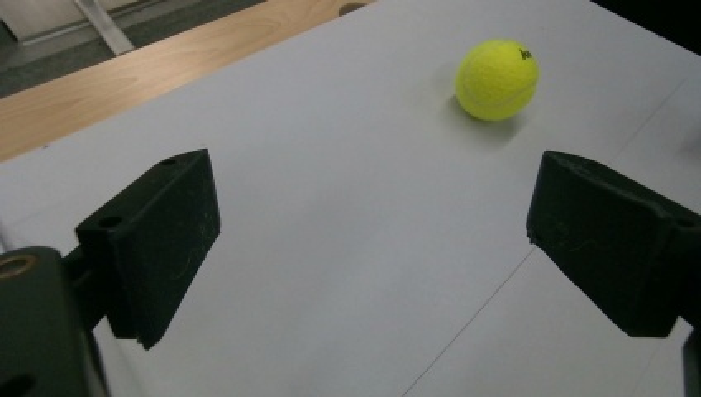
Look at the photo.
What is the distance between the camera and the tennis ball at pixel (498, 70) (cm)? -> It's about 27.8 cm away.
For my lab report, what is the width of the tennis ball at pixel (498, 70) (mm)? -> Around 64 mm, I'd say.
